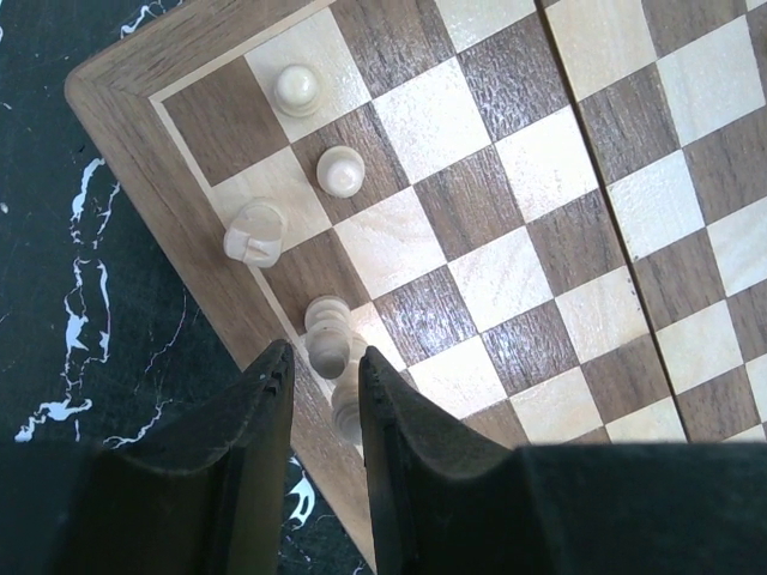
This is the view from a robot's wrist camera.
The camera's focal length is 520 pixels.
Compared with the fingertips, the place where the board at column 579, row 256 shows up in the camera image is higher.
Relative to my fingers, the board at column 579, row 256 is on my right.
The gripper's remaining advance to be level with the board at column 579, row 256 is 5 cm.
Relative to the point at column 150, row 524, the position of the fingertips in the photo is higher.
